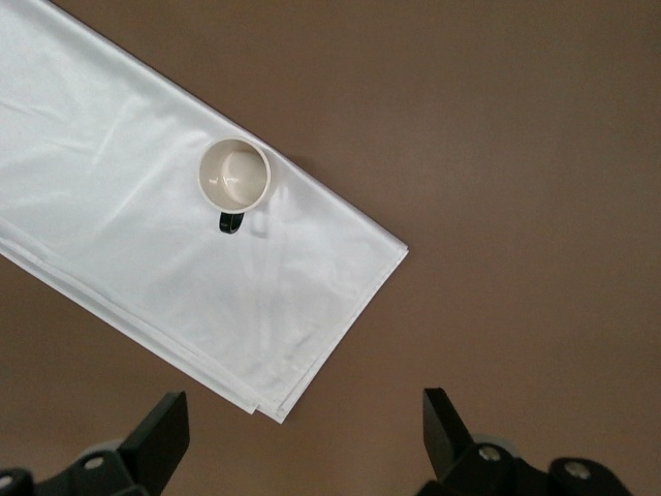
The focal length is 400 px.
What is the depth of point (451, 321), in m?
0.591
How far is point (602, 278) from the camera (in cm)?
57.5
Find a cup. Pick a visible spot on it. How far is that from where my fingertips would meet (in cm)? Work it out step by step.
Where the fingertips would meet: pixel (306, 395), depth ≈ 16.4 cm
Cup: pixel (234, 169), depth ≈ 57.3 cm
Ahead = object depth − fingertip depth = 57.3 − 16.4 = 40.9 cm
Right of the fingertips ≈ -13.0 cm
Down from the fingertips ≈ -17.4 cm
Distance = √(ahead² + right² + down²) = √(40.9² + (-13.0)² + (-17.4)²) = 46.3 cm
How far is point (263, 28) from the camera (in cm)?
54.8
